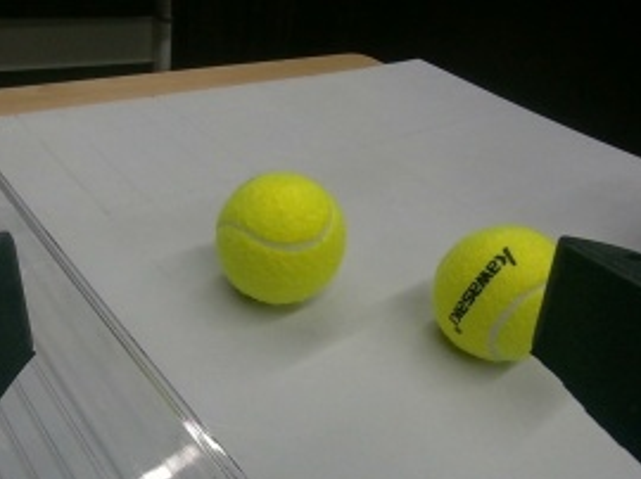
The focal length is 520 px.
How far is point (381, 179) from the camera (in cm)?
40.2
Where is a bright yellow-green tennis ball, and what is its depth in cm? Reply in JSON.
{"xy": [283, 233], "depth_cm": 23.2}
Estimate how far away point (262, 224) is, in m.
0.233
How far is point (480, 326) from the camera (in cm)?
23.4
